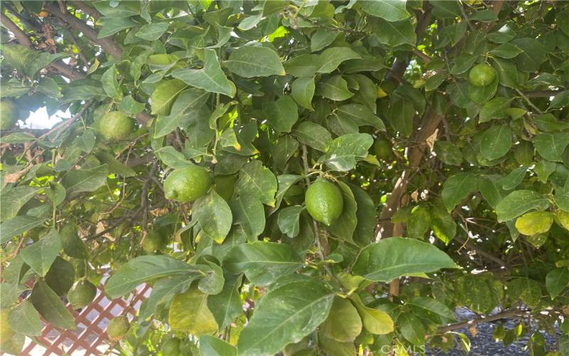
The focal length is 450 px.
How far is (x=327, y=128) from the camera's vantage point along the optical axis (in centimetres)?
96

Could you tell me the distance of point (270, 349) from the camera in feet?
1.52

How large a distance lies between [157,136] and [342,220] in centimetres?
34

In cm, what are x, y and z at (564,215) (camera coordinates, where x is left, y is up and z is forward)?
(-55, -7, 89)

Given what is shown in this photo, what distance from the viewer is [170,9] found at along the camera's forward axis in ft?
3.17

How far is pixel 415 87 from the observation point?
1245mm

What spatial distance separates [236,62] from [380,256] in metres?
0.41

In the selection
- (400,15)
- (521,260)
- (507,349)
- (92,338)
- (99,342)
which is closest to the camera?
(400,15)

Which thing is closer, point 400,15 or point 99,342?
point 400,15

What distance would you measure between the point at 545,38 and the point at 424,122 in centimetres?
45

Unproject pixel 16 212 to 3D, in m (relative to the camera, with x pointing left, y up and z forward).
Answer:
(0.51, -0.07, 0.85)

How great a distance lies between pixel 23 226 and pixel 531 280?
1.61 m

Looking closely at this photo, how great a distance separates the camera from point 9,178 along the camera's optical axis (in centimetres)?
90

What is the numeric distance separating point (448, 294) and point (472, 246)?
0.39 metres

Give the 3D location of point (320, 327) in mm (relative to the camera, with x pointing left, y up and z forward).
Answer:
(-48, -201, 604)

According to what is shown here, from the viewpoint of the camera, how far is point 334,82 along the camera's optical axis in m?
0.91

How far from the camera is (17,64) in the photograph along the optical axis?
3.28ft

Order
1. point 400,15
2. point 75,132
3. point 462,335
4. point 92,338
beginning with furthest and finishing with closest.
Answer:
1. point 92,338
2. point 462,335
3. point 75,132
4. point 400,15

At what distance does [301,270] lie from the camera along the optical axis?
670mm

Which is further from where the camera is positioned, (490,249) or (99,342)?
(99,342)

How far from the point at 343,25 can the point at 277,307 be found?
2.30 feet

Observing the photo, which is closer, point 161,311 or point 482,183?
point 161,311

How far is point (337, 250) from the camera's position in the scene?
2.69 feet
